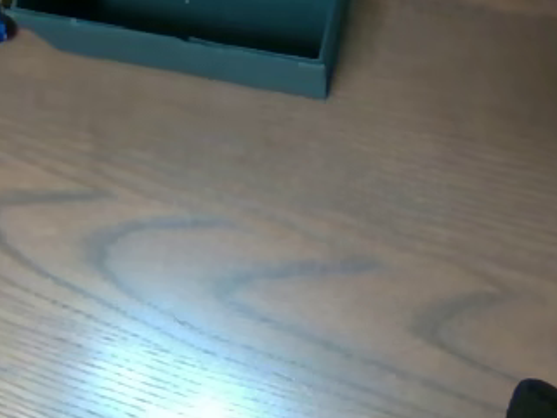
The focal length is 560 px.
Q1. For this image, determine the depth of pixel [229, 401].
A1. About 387 mm.

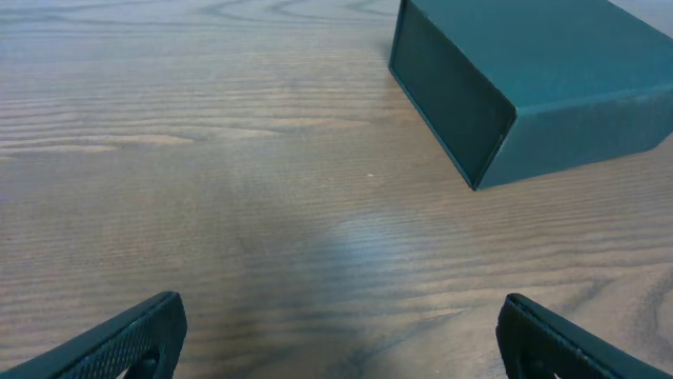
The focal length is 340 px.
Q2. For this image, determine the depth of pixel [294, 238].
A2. About 239 mm.

